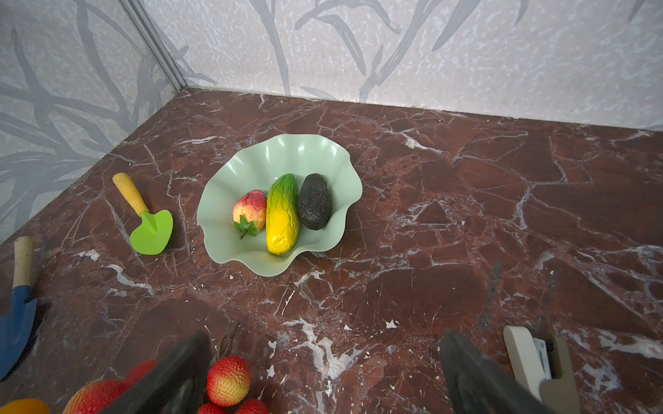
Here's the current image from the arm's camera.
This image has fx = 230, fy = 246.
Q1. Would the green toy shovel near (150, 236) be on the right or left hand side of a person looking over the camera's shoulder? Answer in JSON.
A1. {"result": "left"}

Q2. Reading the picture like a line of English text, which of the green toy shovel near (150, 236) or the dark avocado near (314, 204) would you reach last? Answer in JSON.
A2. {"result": "the dark avocado"}

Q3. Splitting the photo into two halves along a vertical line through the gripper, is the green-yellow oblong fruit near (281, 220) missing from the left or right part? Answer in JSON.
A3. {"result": "right"}

